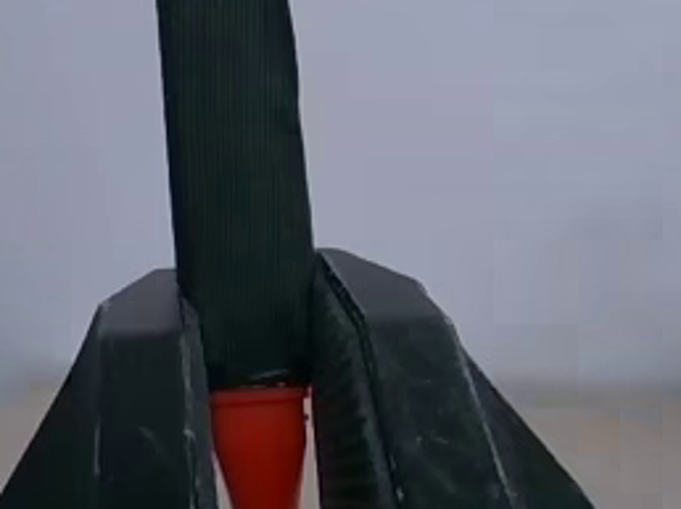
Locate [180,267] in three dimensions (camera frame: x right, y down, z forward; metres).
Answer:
(-0.015, 0.001, 0.099)

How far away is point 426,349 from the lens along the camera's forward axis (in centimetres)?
8.0

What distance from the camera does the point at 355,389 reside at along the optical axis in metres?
0.076

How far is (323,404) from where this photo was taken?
90 mm

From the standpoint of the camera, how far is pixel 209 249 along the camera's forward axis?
0.099 m

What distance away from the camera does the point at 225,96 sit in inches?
3.94

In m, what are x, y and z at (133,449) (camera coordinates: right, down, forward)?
(-0.014, 0.013, 0.068)

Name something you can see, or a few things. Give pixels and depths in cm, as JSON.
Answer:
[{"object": "red marker", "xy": [228, 93], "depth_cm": 10.0}]

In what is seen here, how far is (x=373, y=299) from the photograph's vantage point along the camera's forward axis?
88mm

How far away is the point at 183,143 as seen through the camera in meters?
0.100

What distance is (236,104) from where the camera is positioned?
0.328 feet
